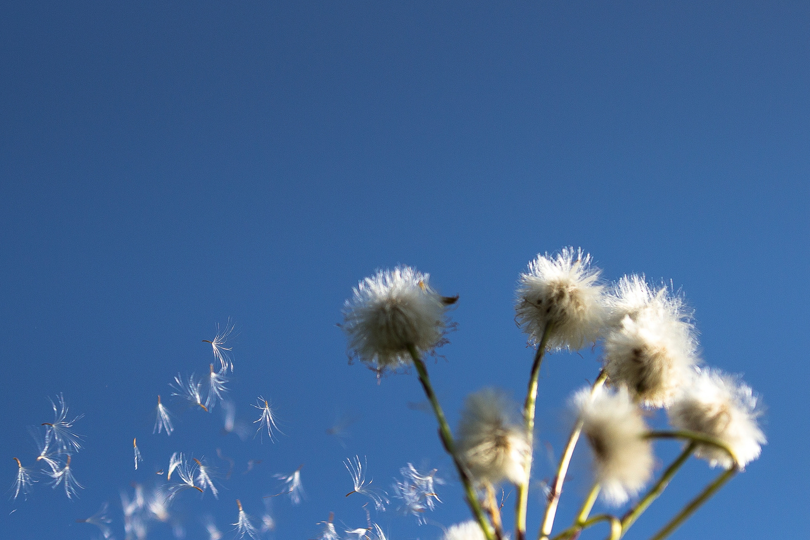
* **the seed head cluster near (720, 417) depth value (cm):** 15.3
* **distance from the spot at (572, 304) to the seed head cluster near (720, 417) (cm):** 4.5
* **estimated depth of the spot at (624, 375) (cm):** 17.4
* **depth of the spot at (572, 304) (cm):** 19.0
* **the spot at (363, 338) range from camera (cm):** 17.8
